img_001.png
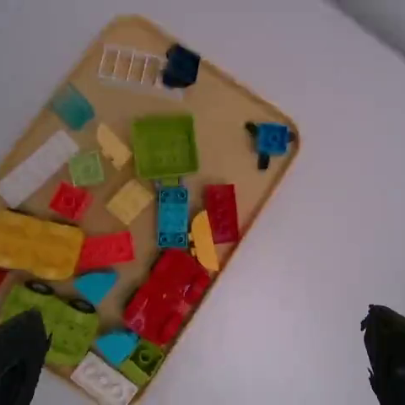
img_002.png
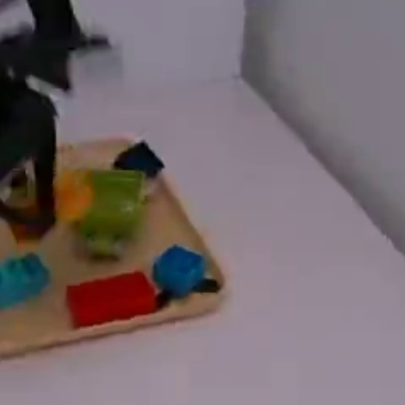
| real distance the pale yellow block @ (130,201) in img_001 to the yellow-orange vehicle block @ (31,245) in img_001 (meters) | 0.109 |
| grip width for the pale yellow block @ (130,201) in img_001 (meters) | 0.044 |
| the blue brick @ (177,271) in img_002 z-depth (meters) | 0.520 |
